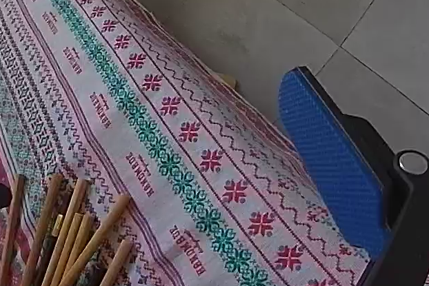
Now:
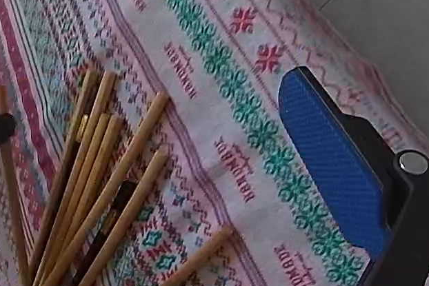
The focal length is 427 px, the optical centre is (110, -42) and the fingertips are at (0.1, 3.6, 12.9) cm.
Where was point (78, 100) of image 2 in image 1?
[53, 202]
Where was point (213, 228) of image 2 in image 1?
out of view
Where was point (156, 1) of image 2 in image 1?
[119, 119]
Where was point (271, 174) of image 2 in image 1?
[217, 251]
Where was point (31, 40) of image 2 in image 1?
[12, 153]
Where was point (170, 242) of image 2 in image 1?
out of view
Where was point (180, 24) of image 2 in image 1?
[139, 137]
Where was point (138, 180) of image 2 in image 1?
[108, 266]
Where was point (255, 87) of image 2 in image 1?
[201, 184]
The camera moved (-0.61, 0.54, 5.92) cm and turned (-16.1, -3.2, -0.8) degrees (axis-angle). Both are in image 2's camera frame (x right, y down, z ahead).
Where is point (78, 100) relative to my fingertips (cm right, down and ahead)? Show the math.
Same point in image 1: (53, 202)
Lens distortion: too large to triangulate
Depth by eye ≈ 29.3 cm
Right of the camera ≈ -2.3 cm
Down from the camera ≈ 10.1 cm
Offset = (right, down, depth) - fingertips = (-2.3, 10.1, 29.3) - (0.1, 3.6, 12.9) = (-2.4, 6.5, 16.4) cm
Would closing now pinch that exact spot? no
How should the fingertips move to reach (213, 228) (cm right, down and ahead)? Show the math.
Same point in image 1: out of view, so can't triangulate
Depth by eye ≈ 19.3 cm
Right of the camera ≈ 5.6 cm
Down from the camera ≈ 14.7 cm
Offset = (right, down, depth) - fingertips = (5.6, 14.7, 19.3) - (0.1, 3.6, 12.9) = (5.5, 11.1, 6.4) cm
Would closing now pinch that exact spot? no
